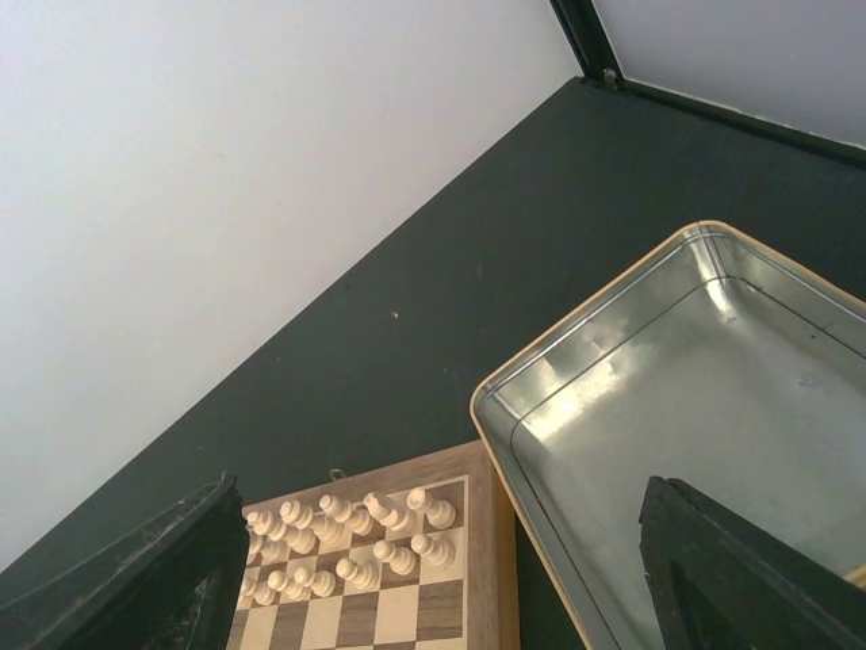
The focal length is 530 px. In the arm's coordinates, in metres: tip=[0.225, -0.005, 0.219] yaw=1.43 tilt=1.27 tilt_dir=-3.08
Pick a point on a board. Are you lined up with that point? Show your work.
Board: at (458, 605)
Going straight down, the gripper lands: below the image
Error right in the image ~ -0.115 m
Error up in the image ~ 0.047 m
Image right, in the arm's axes = (cos(yaw), sin(yaw)) = (cos(1.43), sin(1.43)) = (0.140, 0.990)
Image up, in the arm's axes = (-sin(yaw), cos(yaw)) = (-0.990, 0.140)
Move = error right * image right + error up * image up = -0.115 * (0.140, 0.990) + 0.047 * (-0.990, 0.140) = (-0.063, -0.107) m
Target = tip + move = (0.225, -0.005) + (-0.063, -0.107) = (0.162, -0.112) m
Distance to move = sqrt((-0.063)**2 + (-0.107)**2) = 0.124 m
Lined up (within 0.02 m)? 0.124 >= 0.02, so no
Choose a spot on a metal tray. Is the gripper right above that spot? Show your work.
Metal tray: at (711, 371)
Going straight down, the gripper lands: below the image
Error right in the image ~ 0.049 m
Error up in the image ~ 0.153 m
Image right, in the arm's axes = (cos(yaw), sin(yaw)) = (cos(1.43), sin(1.43)) = (0.140, 0.990)
Image up, in the arm's axes = (-sin(yaw), cos(yaw)) = (-0.990, 0.140)
Move = error right * image right + error up * image up = 0.049 * (0.140, 0.990) + 0.153 * (-0.990, 0.140) = (-0.145, 0.070) m
Target = tip + move = (0.225, -0.005) + (-0.145, 0.070) = (0.080, 0.065) m
Distance to move = sqrt((-0.145)**2 + 0.070**2) = 0.161 m
Lined up (within 0.02 m)? 0.161 >= 0.02, so no
